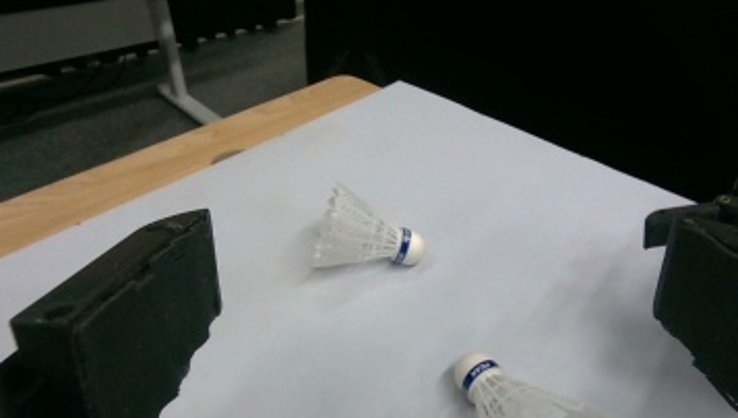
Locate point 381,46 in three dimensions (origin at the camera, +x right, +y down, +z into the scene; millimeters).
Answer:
(44, -543, 1501)

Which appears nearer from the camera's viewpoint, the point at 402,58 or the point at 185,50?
the point at 402,58

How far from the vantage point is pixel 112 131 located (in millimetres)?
1632

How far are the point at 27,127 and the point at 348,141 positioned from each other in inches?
65.06

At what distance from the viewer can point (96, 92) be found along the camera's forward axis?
72.52 inches

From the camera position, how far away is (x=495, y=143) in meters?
0.485

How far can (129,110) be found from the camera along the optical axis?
5.732 feet

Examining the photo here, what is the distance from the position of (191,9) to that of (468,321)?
7.532ft

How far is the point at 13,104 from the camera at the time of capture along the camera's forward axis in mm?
1720

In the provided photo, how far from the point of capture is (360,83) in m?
0.621

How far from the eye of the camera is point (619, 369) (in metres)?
0.278

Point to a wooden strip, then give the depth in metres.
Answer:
(112,176), 0.436 metres

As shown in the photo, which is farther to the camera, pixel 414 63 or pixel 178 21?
pixel 178 21

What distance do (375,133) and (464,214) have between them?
15.1 centimetres

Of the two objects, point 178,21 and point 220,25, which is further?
point 220,25

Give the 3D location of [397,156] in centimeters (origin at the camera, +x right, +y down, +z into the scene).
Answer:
(3.0, -5.4, 45.7)

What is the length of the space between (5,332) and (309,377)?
0.605ft

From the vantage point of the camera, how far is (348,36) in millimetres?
1491
